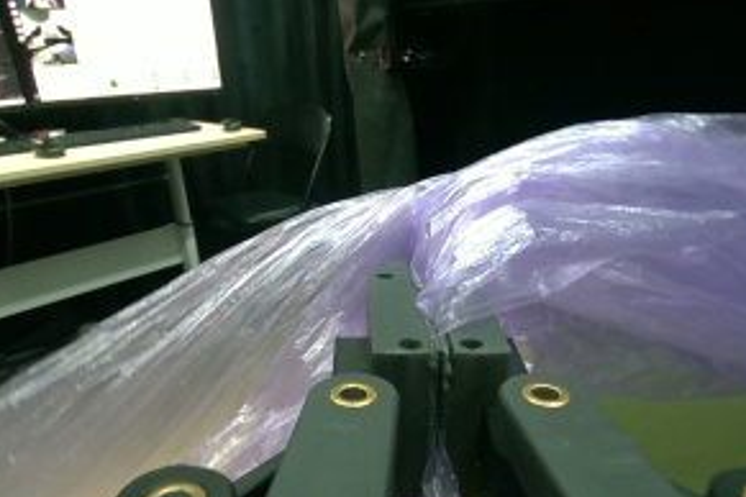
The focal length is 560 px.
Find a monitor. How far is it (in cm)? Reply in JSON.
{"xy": [108, 44], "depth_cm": 168.1}
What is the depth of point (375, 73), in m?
1.388
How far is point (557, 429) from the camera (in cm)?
6.8
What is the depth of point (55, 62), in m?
1.606
